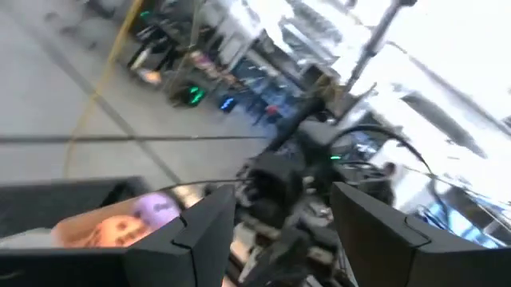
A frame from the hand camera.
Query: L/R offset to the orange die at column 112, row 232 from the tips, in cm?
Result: left: 23.6 cm
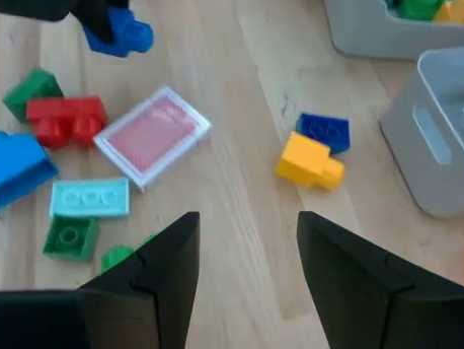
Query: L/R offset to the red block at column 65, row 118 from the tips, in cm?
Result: left: 14.7 cm
